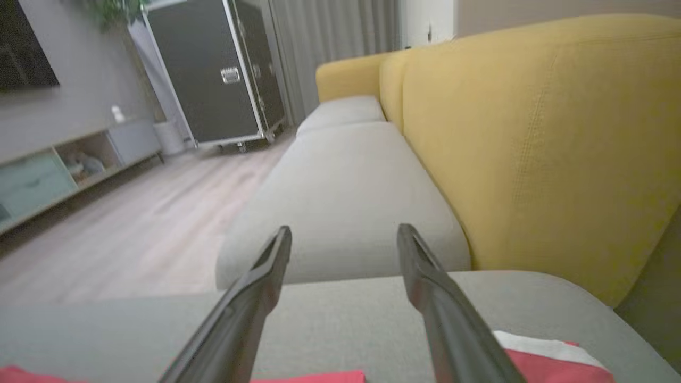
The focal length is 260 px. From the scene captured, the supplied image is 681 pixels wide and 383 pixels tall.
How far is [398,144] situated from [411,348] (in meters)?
0.84

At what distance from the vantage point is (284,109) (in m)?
3.23

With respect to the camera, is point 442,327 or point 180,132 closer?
point 442,327

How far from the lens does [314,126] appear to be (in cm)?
159.3

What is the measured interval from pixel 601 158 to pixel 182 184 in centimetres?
234.0

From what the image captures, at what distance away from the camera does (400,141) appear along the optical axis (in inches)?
41.58

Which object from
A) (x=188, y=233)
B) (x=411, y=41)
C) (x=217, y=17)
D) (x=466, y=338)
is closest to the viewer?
(x=466, y=338)

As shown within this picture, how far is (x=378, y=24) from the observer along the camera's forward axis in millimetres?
2905

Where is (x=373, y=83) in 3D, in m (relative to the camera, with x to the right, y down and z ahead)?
(0.304, -1.188, 2.392)

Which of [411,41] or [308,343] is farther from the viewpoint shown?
[411,41]

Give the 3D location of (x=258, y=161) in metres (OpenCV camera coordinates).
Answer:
(-0.710, -0.438, 2.258)

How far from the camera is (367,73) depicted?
2360mm

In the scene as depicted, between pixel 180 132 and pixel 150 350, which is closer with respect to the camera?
pixel 150 350

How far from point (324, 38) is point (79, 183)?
2.75 metres

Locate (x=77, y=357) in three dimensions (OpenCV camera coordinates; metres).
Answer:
(-0.350, 0.193, 0.329)

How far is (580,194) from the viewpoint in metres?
0.39

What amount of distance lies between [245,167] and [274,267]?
225.8cm

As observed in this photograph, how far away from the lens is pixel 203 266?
1092 millimetres

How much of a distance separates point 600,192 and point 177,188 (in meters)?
2.28

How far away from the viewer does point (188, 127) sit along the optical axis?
2.44m

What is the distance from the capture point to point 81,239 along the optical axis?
4.818 ft

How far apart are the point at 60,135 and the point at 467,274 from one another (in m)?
3.04

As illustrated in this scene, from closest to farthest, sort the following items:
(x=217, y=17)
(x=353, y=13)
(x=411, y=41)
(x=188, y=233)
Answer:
(x=188, y=233), (x=217, y=17), (x=411, y=41), (x=353, y=13)
